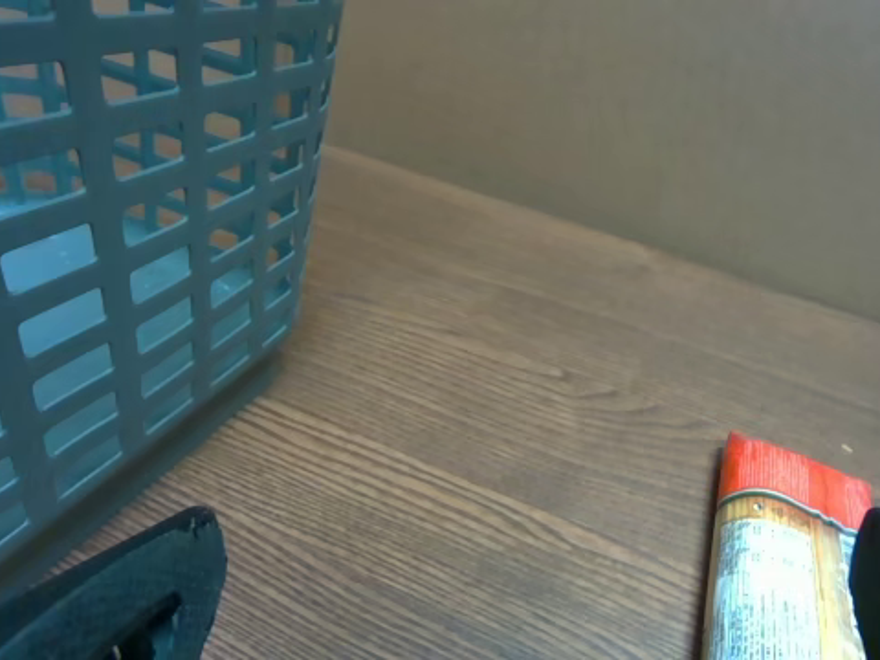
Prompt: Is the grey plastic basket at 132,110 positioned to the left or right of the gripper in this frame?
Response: left

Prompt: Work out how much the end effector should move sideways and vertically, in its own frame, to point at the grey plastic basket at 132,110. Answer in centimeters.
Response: left 11.3 cm, then up 5.5 cm

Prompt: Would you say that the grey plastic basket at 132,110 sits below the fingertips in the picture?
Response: no

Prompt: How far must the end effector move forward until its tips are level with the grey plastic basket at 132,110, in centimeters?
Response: 11.0 cm

